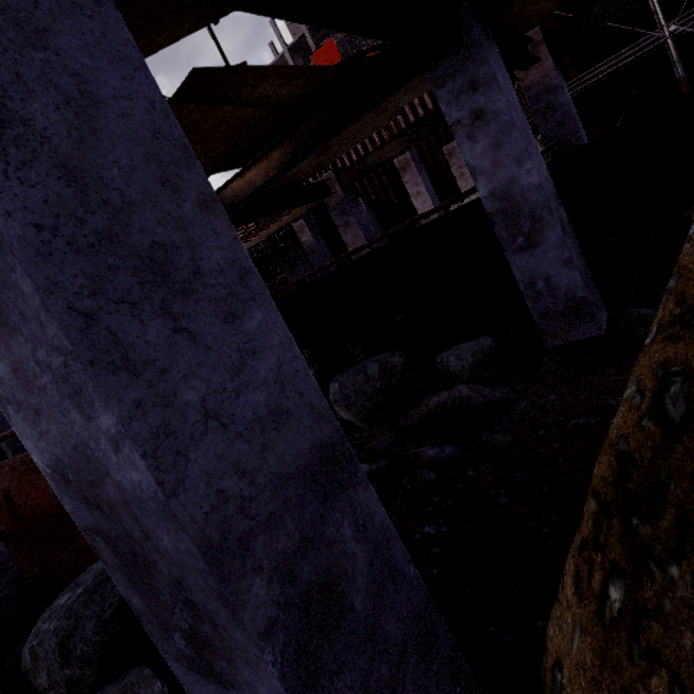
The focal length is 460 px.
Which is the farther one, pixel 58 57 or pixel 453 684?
pixel 453 684

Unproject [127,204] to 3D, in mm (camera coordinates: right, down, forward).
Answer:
(-549, -355, 1119)

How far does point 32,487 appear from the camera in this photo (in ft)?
20.0

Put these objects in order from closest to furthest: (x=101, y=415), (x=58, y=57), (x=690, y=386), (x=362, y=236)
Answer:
1. (x=101, y=415)
2. (x=58, y=57)
3. (x=690, y=386)
4. (x=362, y=236)

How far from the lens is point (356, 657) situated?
1.30 metres

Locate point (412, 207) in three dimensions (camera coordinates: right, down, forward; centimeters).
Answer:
(325, -711, 2376)

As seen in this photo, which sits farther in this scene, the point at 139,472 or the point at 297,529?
the point at 297,529

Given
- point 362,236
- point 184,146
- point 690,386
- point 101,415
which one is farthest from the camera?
point 362,236

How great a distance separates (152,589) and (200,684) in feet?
1.27

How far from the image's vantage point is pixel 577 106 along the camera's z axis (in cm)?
1239

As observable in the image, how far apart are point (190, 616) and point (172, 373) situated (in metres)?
0.66

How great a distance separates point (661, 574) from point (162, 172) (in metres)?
1.96

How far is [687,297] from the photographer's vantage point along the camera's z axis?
5.37ft

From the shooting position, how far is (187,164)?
1.30 meters

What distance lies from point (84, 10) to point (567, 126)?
9.54m

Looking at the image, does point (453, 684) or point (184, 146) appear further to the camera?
point (453, 684)

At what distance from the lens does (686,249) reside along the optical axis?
5.63ft

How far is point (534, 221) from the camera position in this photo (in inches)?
200

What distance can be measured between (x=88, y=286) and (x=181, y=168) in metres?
0.48

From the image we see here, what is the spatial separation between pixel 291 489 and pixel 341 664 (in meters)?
0.48

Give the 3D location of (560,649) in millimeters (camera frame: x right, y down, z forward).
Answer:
(894, 1283, 2026)

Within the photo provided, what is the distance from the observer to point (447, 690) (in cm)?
157

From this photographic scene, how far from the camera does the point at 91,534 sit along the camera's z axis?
1.34 metres
